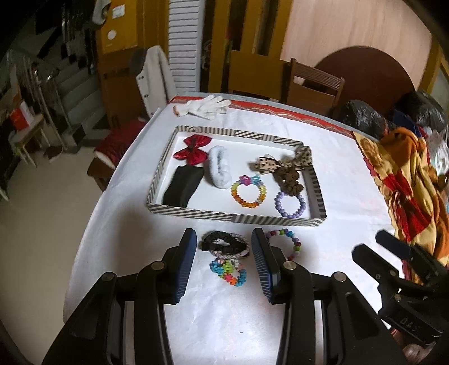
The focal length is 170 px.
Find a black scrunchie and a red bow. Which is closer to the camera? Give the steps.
Black scrunchie: pixel (236, 246), depth ≈ 26.6 cm
Red bow: pixel (195, 156), depth ≈ 35.8 cm
Compare the depths: 26.6 < 35.8
Closer: black scrunchie
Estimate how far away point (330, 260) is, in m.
0.271
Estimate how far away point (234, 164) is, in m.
0.385
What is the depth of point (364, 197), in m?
0.378
